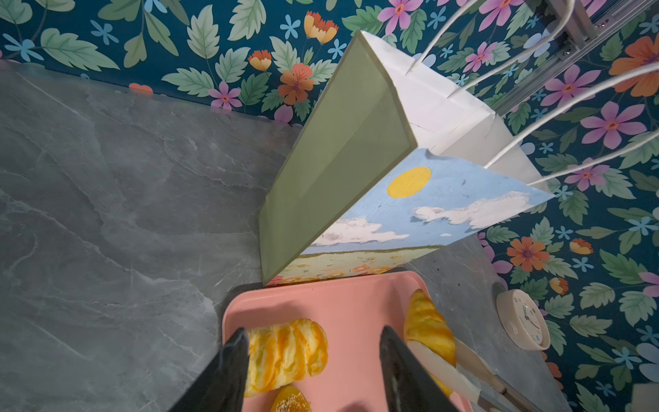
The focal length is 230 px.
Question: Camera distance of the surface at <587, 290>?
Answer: Roughly 54.4 centimeters from the viewpoint.

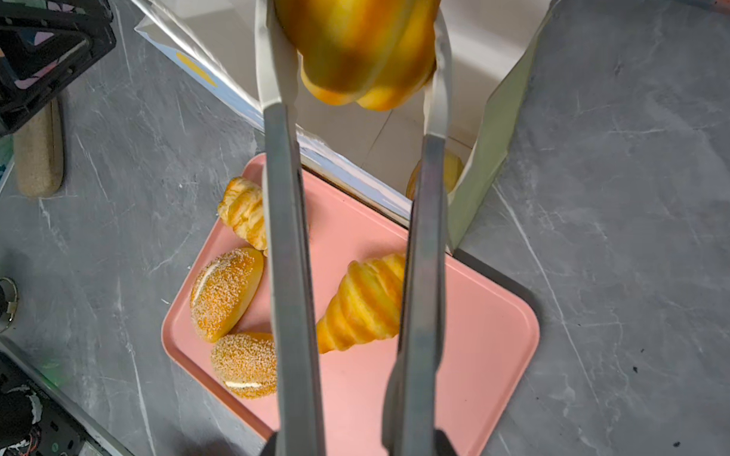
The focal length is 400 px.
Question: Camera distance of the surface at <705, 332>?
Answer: Roughly 38.0 centimeters from the viewpoint.

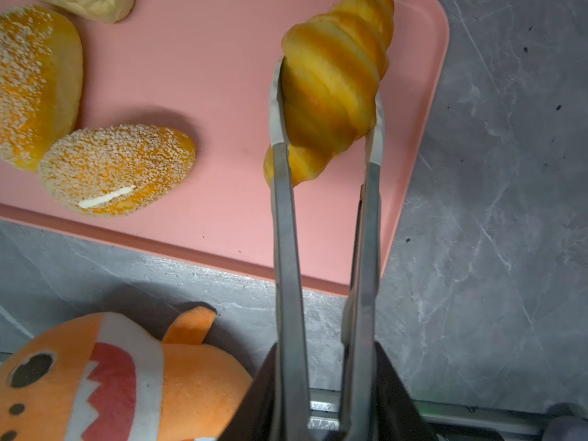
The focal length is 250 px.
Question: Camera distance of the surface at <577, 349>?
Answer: Roughly 25.8 centimeters from the viewpoint.

